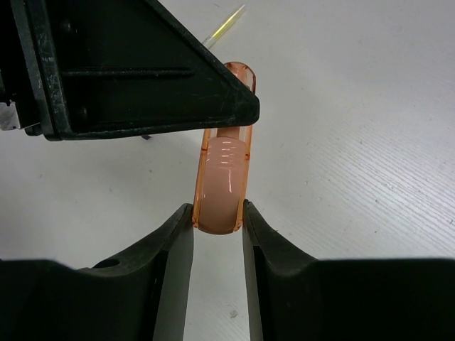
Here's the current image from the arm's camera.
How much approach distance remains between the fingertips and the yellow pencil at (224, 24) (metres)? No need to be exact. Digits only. 0.26
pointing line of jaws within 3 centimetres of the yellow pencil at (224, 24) Yep.
